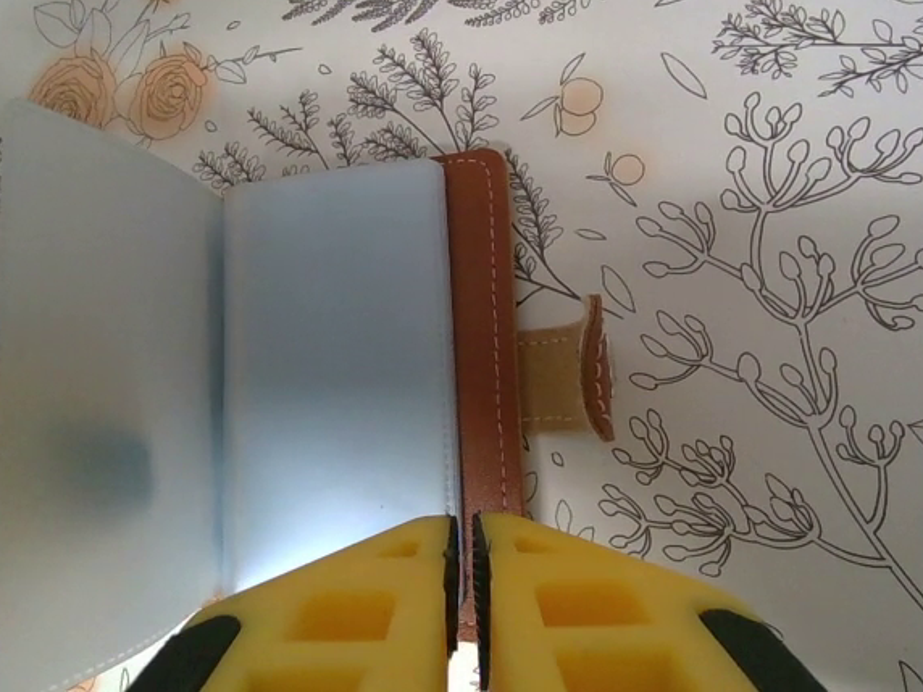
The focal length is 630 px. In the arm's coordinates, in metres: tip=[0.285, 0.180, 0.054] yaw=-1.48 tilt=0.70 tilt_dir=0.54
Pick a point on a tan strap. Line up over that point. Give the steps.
Tan strap: at (567, 378)
Where the gripper would land: (534, 507)
Error right in the image: about 0.008 m
Error up in the image: about 0.026 m
Image right, in the arm's axes = (cos(yaw), sin(yaw)) = (cos(-1.48), sin(-1.48)) = (0.091, -0.996)
Image up, in the arm's axes = (-sin(yaw), cos(yaw)) = (0.996, 0.091)
Move = error right * image right + error up * image up = 0.008 * (0.091, -0.996) + 0.026 * (0.996, 0.091) = (0.027, -0.006) m
Target = tip + move = (0.285, 0.180) + (0.027, -0.006) = (0.312, 0.174) m
Distance to move = sqrt(0.027^2 + (-0.006)^2) = 0.028 m
Lined up before the move (within 0.02 m)? 0.028 >= 0.02, so no
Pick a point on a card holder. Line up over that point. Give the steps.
Card holder: at (341, 387)
Where the gripper would land: (534, 507)
Error right in the image: about -0.037 m
Error up in the image: about 0.025 m
Image right, in the arm's axes = (cos(yaw), sin(yaw)) = (cos(-1.48), sin(-1.48)) = (0.091, -0.996)
Image up, in the arm's axes = (-sin(yaw), cos(yaw)) = (0.996, 0.091)
Move = error right * image right + error up * image up = -0.037 * (0.091, -0.996) + 0.025 * (0.996, 0.091) = (0.022, 0.039) m
Target = tip + move = (0.285, 0.180) + (0.022, 0.039) = (0.307, 0.219) m
Distance to move = sqrt(0.022^2 + 0.039^2) = 0.045 m
Lined up before the move (within 0.02 m)? 0.045 >= 0.02, so no
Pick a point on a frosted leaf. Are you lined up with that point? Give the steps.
Frosted leaf: at (99, 402)
Where the gripper would land: (534, 507)
Error right in the image: about -0.065 m
Error up in the image: about 0.022 m
Image right, in the arm's axes = (cos(yaw), sin(yaw)) = (cos(-1.48), sin(-1.48)) = (0.091, -0.996)
Image up, in the arm's axes = (-sin(yaw), cos(yaw)) = (0.996, 0.091)
Move = error right * image right + error up * image up = -0.065 * (0.091, -0.996) + 0.022 * (0.996, 0.091) = (0.016, 0.067) m
Target = tip + move = (0.285, 0.180) + (0.016, 0.067) = (0.301, 0.247) m
Distance to move = sqrt(0.016^2 + 0.067^2) = 0.069 m
Lined up (within 0.02 m)? 0.069 >= 0.02, so no
